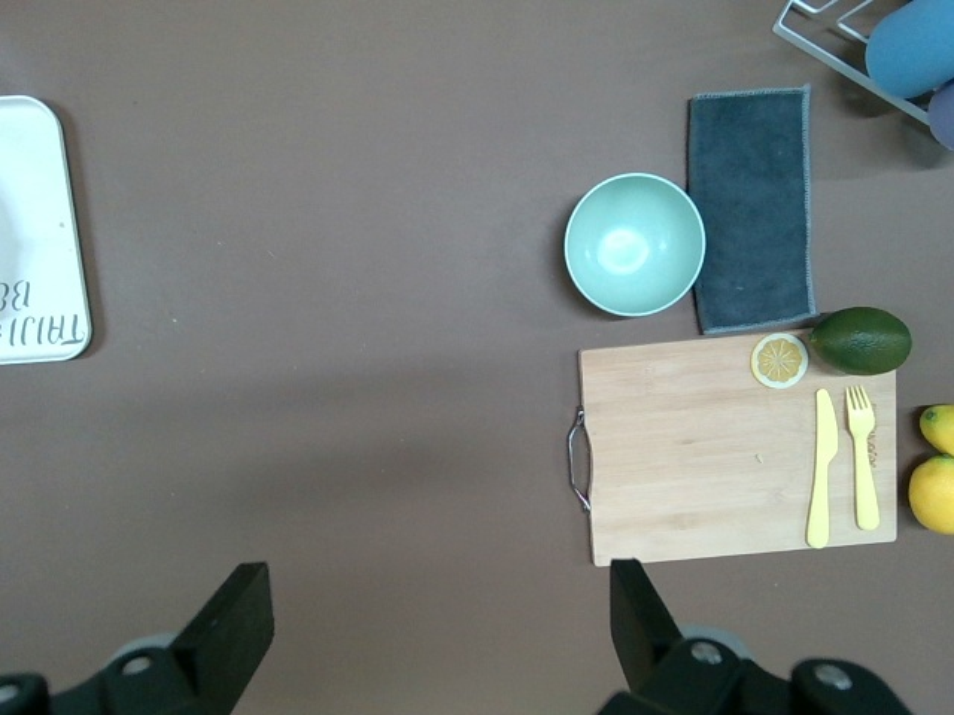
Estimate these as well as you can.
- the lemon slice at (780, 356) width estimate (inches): 2.2
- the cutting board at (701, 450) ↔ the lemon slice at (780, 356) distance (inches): 5.0
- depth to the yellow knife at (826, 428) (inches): 23.7
